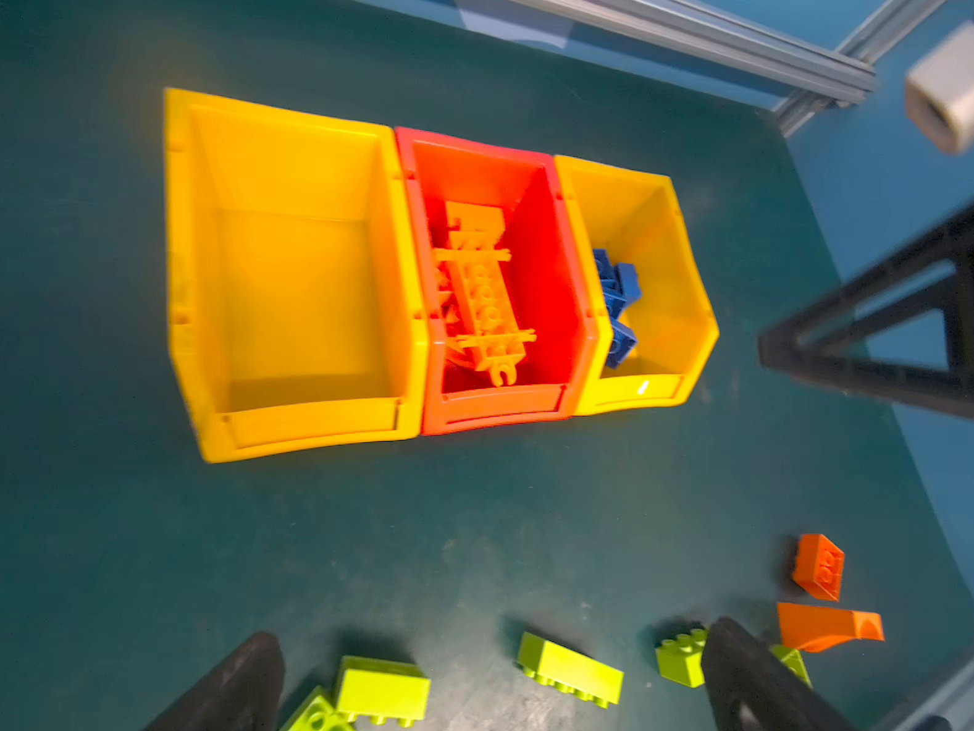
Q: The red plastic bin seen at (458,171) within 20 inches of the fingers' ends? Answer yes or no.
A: yes
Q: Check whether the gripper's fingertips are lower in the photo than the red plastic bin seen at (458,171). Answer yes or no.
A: yes
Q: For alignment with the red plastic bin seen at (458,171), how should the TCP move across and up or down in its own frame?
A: 0.6 inches left, then 3.6 inches up
